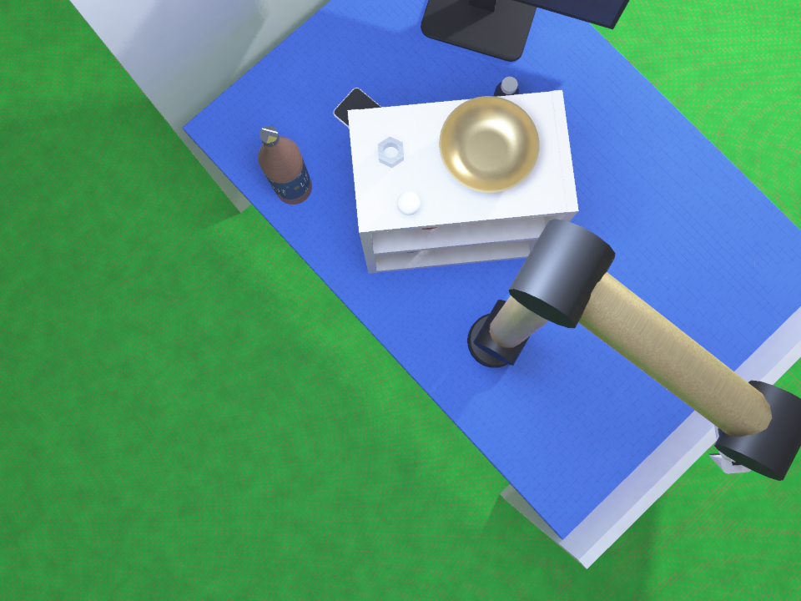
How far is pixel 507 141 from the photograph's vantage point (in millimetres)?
1214

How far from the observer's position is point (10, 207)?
2.497m

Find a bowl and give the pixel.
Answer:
[489, 144]

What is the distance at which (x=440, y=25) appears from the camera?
1621 mm

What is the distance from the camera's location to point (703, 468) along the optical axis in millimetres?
2385

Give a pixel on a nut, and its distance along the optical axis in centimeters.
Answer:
[387,144], 120.4 centimeters

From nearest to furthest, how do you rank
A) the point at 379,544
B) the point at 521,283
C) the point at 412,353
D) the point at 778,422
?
the point at 521,283 < the point at 778,422 < the point at 412,353 < the point at 379,544

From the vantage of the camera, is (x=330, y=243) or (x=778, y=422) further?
(x=330, y=243)

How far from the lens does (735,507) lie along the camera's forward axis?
236.9 centimetres

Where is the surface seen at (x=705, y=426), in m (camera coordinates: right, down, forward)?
(0.542, 0.223, 1.391)

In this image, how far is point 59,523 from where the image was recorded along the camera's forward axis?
2.361 meters

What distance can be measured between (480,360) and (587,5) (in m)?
0.701

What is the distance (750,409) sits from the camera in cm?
86.6

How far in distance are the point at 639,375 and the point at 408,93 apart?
0.734m

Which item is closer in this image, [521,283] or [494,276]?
[521,283]

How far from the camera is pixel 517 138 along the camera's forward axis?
1209 mm

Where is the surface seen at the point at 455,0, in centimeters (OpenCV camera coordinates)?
(11.5, -62.4, 162.9)

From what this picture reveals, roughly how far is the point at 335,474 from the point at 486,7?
4.659 ft

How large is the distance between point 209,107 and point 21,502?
4.832 feet
